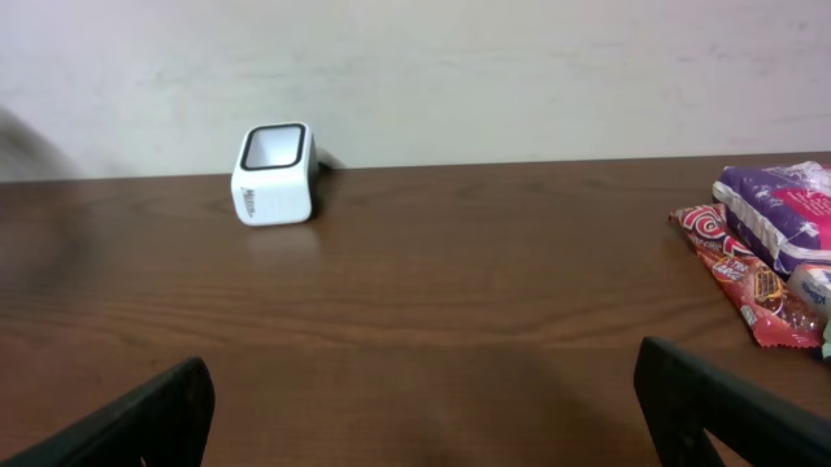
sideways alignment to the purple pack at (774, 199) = right by 12.0in
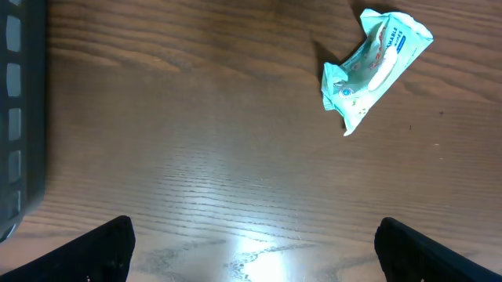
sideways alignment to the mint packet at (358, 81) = right by 3.9in
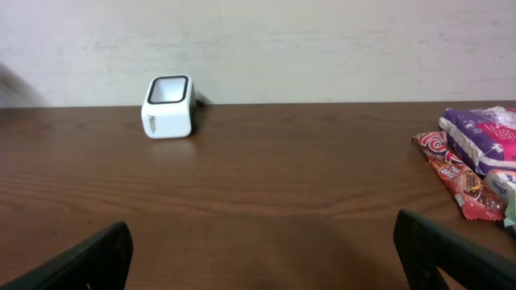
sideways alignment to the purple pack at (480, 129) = right by 12.0in
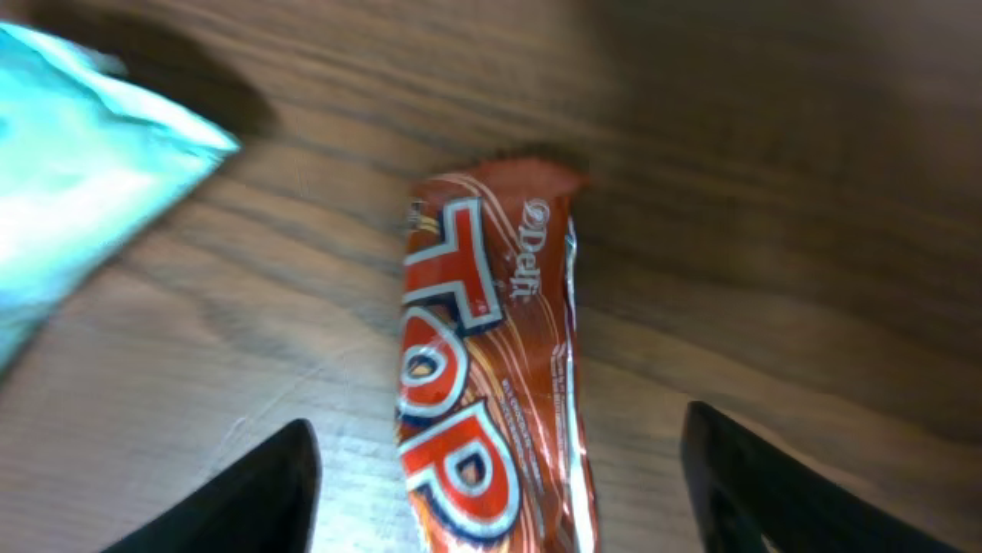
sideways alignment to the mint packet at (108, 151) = left by 3.4in
